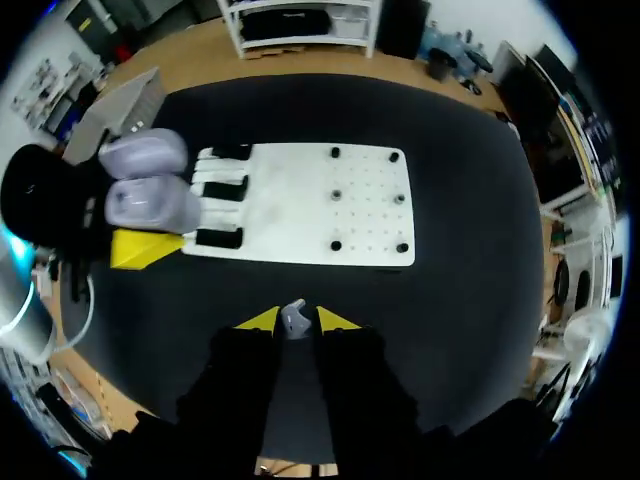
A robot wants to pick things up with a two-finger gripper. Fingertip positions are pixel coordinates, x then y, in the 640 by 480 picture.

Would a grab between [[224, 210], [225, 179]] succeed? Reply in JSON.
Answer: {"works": true}

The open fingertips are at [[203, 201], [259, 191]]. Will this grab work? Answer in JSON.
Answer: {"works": true}

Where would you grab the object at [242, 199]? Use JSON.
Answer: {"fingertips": [[227, 209], [232, 179]]}

